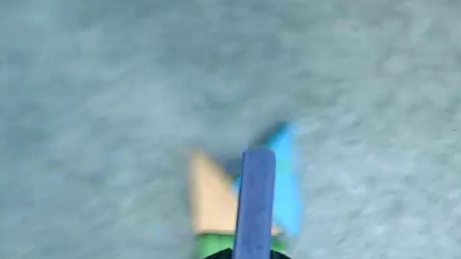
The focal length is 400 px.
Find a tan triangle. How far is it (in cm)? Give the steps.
Position in the image: (211, 194)
Edges: (213, 160), (213, 232)
Apparent size = 232 - 160 = 72 px
Real size ≈ 3.0 cm
Depth = focal length * real size / apparent size = 400 * 3.0 / 72 = 16.7 cm
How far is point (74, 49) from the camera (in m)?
0.14
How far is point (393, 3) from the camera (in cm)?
13.9
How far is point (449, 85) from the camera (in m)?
0.15
